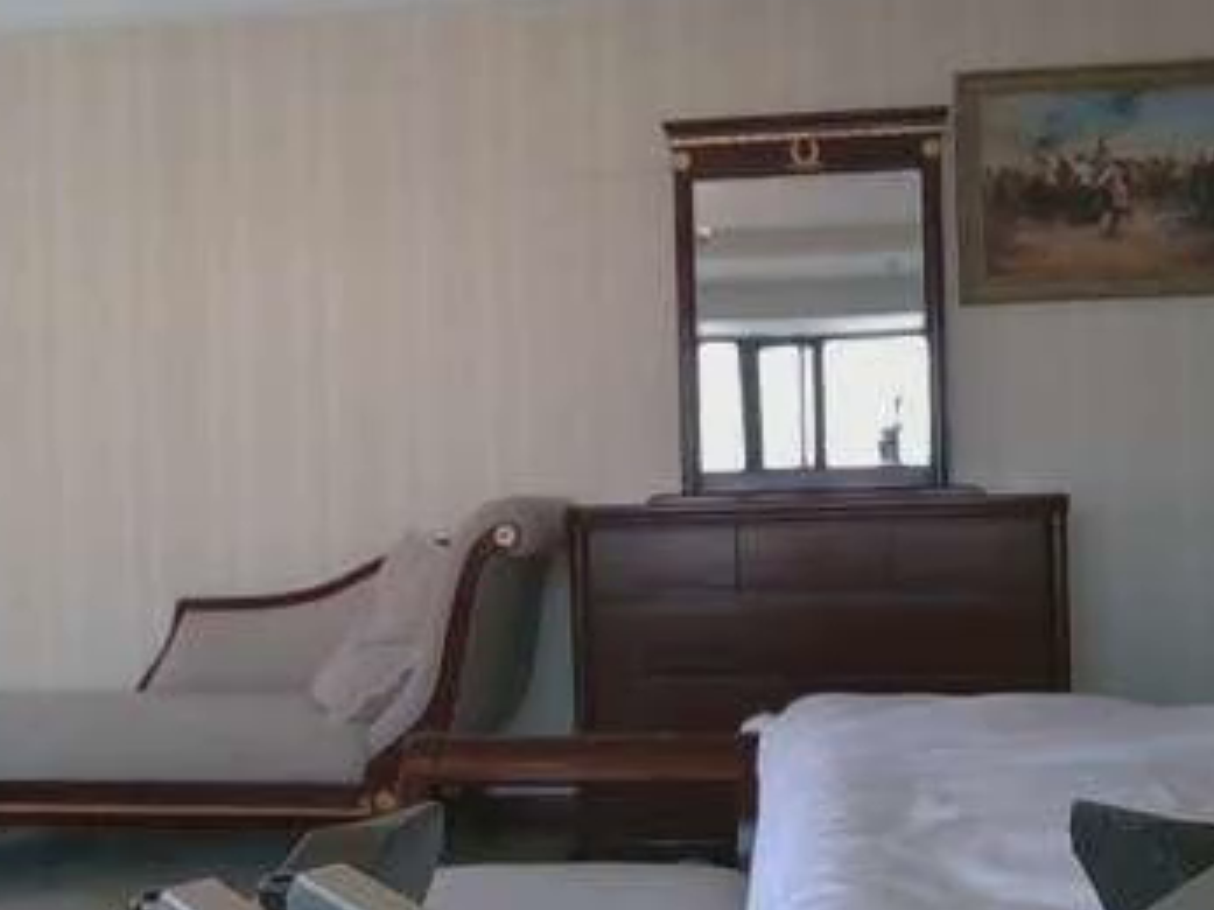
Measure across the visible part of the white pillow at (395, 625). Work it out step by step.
Real size: about 49.4 cm
Edges: (340, 720), (443, 545)
Size in the image = sqrt((443 - 340)^2 + (720 - 545)^2) = 203 px
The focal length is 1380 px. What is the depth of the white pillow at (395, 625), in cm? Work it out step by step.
Distance = focal length * real size / size in the image = 1380 * 49.4 / 203 = 335.8 cm
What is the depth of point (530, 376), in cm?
369.9
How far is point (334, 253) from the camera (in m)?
3.748
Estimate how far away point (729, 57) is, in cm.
363.8
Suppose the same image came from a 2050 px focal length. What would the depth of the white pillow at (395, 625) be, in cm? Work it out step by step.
Distance = focal length * real size / size in the image = 2050 * 49.4 / 203 = 498.9 cm
